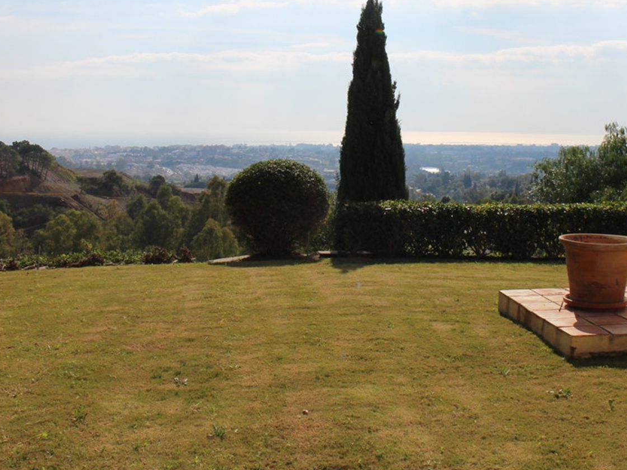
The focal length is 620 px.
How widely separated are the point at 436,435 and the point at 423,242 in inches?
322

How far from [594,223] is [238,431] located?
9.45 meters

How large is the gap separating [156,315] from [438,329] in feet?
9.87

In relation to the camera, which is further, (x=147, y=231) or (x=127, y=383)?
(x=147, y=231)

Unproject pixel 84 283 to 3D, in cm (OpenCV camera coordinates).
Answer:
(-311, 64, 887)

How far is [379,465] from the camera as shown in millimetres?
3582

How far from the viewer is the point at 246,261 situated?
11.5 meters

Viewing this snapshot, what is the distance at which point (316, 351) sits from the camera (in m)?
5.52

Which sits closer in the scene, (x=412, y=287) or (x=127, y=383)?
(x=127, y=383)

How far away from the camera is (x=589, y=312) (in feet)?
19.2

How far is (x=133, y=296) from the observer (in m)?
7.90

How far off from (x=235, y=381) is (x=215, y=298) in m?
2.84

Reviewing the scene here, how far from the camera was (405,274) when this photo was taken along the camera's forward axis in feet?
31.1

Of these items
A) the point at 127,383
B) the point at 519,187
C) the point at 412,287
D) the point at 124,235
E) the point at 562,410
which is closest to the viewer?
the point at 562,410

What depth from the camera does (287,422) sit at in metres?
4.14

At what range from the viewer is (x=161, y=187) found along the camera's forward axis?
4407 centimetres

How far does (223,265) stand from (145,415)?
6.61 m

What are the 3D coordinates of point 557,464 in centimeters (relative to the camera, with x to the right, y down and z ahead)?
(139, 130, 351)

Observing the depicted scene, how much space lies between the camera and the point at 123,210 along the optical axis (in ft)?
163

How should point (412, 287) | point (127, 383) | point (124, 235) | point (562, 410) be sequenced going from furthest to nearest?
point (124, 235)
point (412, 287)
point (127, 383)
point (562, 410)

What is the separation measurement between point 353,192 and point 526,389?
30.6ft

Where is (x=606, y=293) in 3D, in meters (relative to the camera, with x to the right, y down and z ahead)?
(2.81, 0.57, 5.81)
